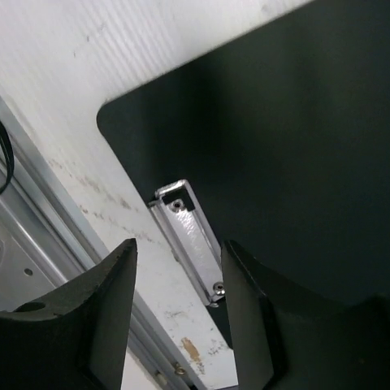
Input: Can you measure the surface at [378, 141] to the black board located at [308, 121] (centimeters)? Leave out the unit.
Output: 4.0
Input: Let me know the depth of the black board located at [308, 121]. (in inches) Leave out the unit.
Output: 6.8
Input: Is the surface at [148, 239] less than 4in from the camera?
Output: Nope
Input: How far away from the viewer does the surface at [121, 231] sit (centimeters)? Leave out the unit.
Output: 21.4
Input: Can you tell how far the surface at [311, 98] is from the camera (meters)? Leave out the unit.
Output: 0.167
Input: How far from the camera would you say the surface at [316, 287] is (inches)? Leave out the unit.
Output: 8.9
